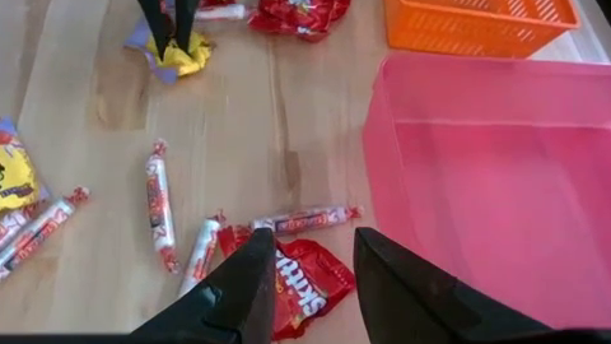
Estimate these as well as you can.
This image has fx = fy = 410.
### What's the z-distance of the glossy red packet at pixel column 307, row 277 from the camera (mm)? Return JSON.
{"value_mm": 247}

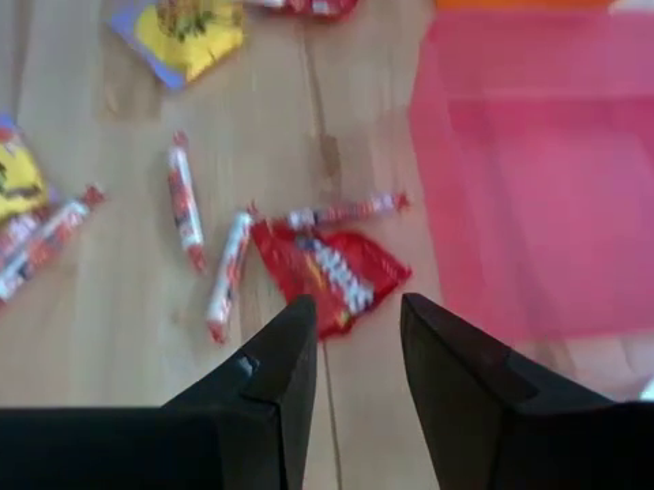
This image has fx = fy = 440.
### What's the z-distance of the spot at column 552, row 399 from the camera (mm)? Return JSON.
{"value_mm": 61}

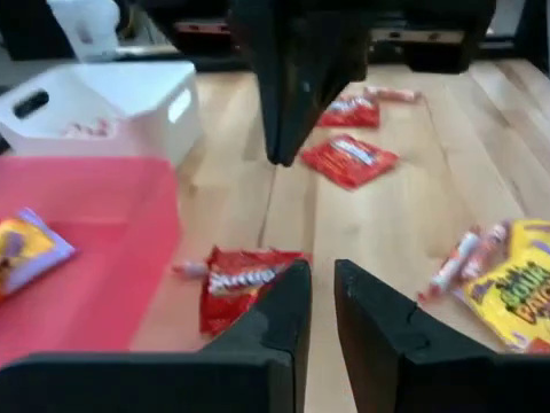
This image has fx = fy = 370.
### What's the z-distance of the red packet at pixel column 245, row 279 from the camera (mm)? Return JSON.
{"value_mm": 265}

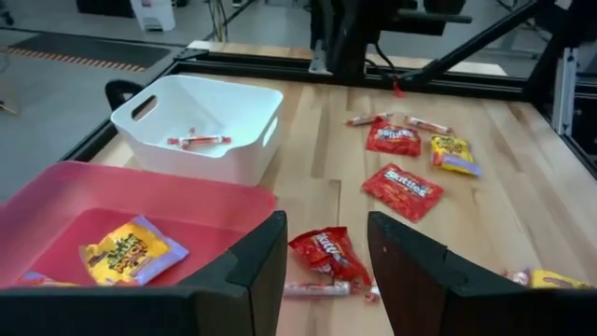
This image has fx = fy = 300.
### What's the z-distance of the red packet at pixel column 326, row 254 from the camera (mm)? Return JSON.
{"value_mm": 307}

